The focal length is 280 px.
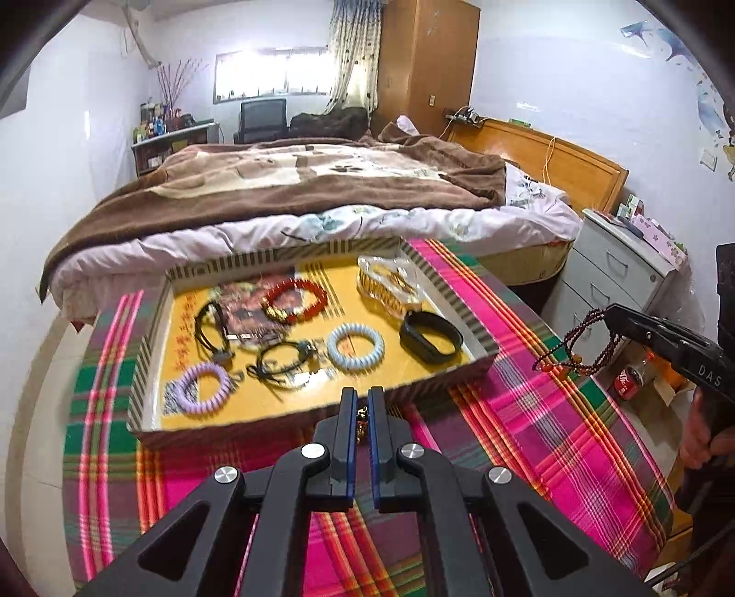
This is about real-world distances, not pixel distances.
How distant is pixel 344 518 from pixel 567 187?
163.5cm

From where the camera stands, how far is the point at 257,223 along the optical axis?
0.58 m

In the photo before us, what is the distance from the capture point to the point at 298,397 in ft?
0.74

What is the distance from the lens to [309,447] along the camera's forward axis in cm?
8.0

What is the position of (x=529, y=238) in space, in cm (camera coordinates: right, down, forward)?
(56.9, -28.7, 82.3)

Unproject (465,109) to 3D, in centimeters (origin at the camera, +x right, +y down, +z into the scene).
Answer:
(76.0, -160.0, 158.0)

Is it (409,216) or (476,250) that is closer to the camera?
(409,216)

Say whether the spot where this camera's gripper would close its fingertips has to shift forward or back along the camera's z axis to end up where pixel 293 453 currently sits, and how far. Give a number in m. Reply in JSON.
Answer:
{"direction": "back", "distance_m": 0.053}

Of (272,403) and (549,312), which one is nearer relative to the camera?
(272,403)

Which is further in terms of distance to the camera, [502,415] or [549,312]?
[549,312]

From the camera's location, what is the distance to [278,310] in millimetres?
287

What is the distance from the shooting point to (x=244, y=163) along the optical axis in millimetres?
915

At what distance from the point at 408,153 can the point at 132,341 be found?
1.71 m

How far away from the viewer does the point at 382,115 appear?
2.05m

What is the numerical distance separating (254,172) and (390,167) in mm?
635

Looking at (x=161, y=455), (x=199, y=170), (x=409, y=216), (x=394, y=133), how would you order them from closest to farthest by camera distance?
1. (x=161, y=455)
2. (x=409, y=216)
3. (x=199, y=170)
4. (x=394, y=133)

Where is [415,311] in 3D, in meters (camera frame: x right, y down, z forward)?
(0.053, -0.010, 0.291)

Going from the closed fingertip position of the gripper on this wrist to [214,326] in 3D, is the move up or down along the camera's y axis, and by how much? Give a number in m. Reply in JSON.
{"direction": "up", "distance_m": 0.029}

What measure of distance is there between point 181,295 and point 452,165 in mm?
1448

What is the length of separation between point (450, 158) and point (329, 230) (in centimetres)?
114.8

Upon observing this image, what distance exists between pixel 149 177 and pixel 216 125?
1765mm

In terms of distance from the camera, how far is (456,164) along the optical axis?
1280 millimetres

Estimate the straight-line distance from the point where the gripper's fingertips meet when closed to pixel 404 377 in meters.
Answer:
0.13

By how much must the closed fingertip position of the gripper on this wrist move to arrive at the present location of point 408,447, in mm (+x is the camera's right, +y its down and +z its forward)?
(14, 4, -50)

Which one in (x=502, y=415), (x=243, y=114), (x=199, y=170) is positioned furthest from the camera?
(x=243, y=114)

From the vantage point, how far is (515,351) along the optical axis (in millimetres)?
290

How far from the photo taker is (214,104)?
176.3 cm
